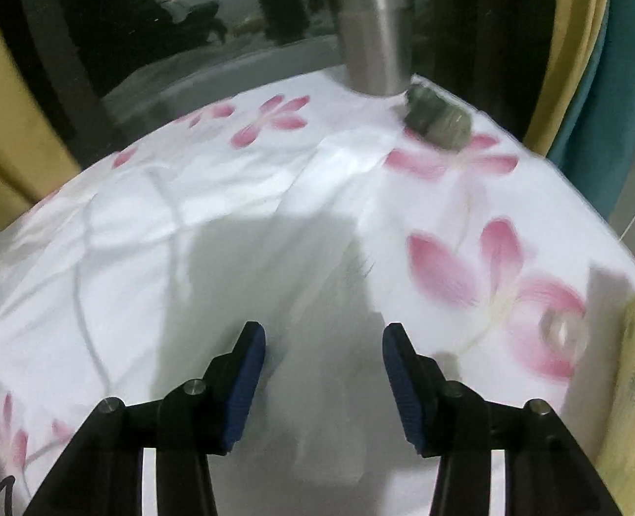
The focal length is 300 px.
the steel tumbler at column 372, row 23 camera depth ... 21.5 centimetres.
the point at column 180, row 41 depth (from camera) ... 42.7 centimetres.
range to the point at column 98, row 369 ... 14.7 centimetres.
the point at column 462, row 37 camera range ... 53.4 centimetres.
